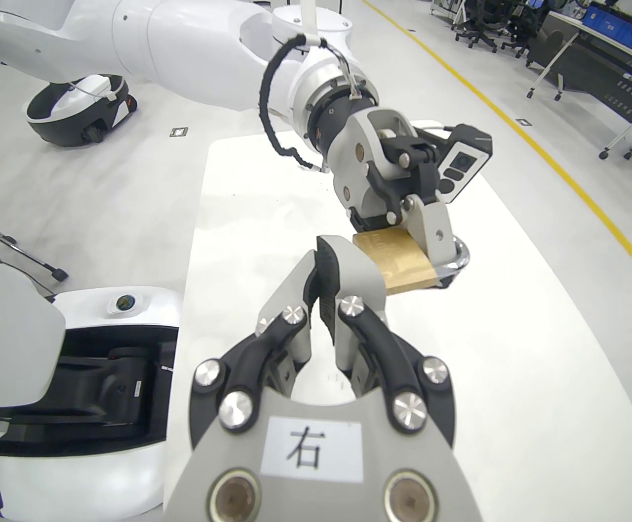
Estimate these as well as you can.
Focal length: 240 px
Operator: Kindly provide the distance between the brass lock located at [400, 269] and the spot at pixel [387, 454]. Measure in mm.
Robot: around 94 mm
Operator: quick q: the spot at pixel [540, 268] under 900 mm from the cam?
Robot: yes
Operator: I'm wondering how far the spot at pixel [557, 38] is from the spot at pixel [540, 268]. Measure in mm.
Robot: around 3903 mm
Operator: Distance from camera to the brass lock located at [400, 269]: does it exceed 260 mm?
Robot: no
Operator: Please tell me the depth of the spot at pixel [93, 87] as seen from the camera. Measure in mm.
Robot: around 1742 mm
